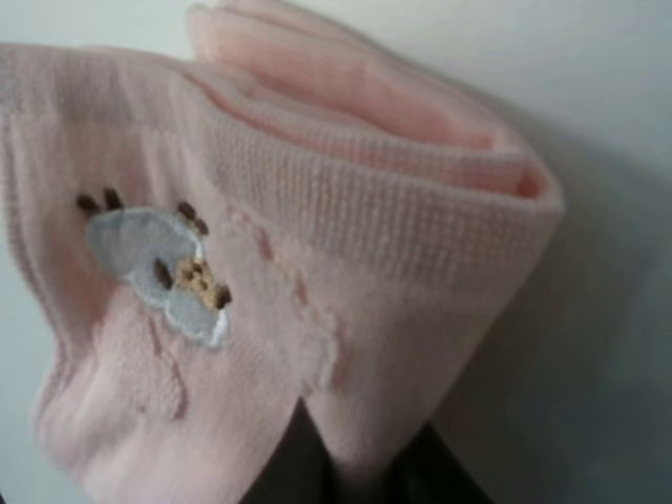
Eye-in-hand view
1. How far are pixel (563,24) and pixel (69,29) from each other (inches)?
approx. 6.7in
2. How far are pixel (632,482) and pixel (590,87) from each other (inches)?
approx. 2.2in
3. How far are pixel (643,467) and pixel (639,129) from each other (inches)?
approx. 1.8in
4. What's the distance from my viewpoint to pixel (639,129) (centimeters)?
approx. 8.3cm
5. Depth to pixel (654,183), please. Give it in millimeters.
approx. 82mm
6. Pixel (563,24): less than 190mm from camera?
yep
